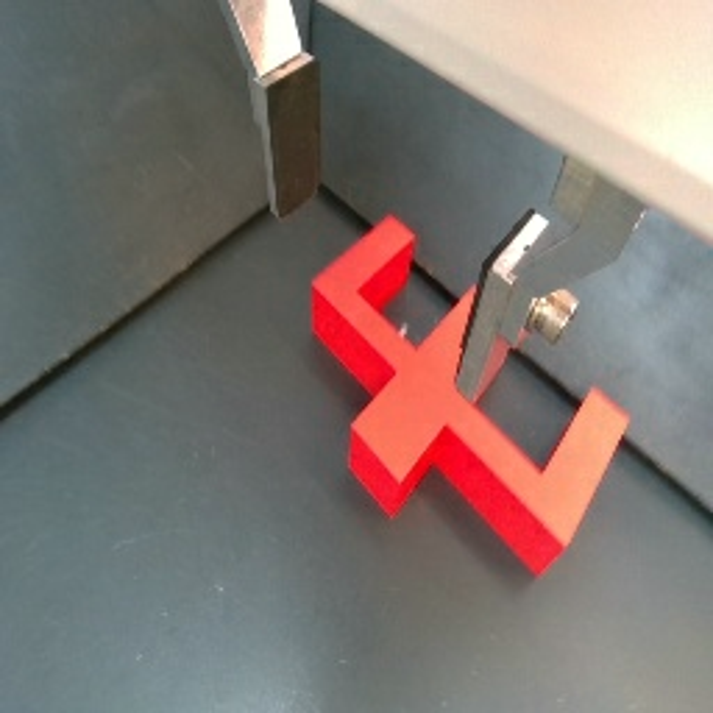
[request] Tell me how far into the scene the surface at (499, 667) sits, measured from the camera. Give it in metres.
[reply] About 0.184 m.
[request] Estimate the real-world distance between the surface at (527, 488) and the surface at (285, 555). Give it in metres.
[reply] About 0.111 m.
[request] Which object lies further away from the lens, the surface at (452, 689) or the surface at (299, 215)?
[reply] The surface at (299, 215).
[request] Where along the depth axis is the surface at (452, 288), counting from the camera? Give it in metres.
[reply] About 0.276 m.
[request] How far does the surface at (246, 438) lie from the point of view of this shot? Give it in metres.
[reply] About 0.227 m.
